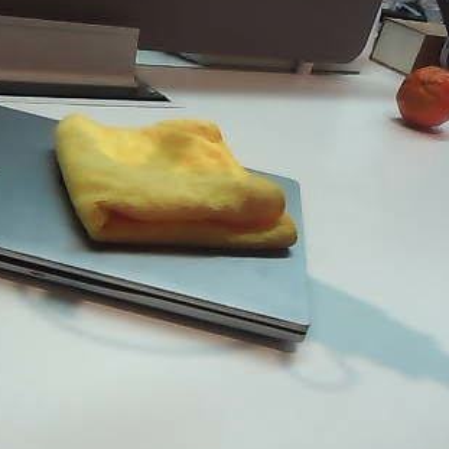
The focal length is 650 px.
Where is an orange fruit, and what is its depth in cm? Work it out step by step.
Pixel: (428, 96)
Edges: (429, 67), (429, 126)
Size in the image = 126 - 67 = 59 px
Real size ≈ 7.3 cm
Depth = focal length · real size / size in the image = 650 · 7.3 / 59 = 80.4 cm
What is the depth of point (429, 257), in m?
0.532
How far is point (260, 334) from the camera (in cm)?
39.5
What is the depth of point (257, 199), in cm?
43.4
